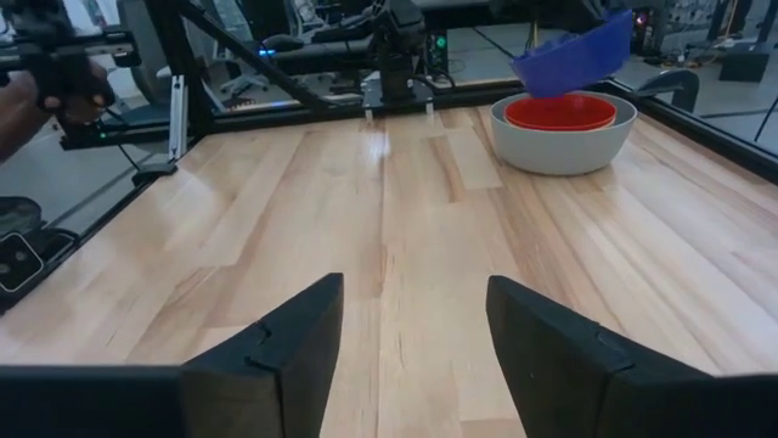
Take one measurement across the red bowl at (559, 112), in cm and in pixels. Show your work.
Real size ≈ 12.4 cm
Edge pixels: (505, 111), (615, 111)
Apparent size = 615 - 505 = 110 px
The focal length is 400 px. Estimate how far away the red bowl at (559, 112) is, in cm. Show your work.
Distance = focal length · real size / apparent size = 400 · 12.4 / 110 = 45.1 cm
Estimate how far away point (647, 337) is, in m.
0.256
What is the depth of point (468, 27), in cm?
100.2
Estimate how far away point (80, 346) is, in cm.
29.7
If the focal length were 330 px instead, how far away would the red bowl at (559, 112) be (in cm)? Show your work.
Distance = focal length · real size / apparent size = 330 · 12.4 / 110 = 37.2 cm
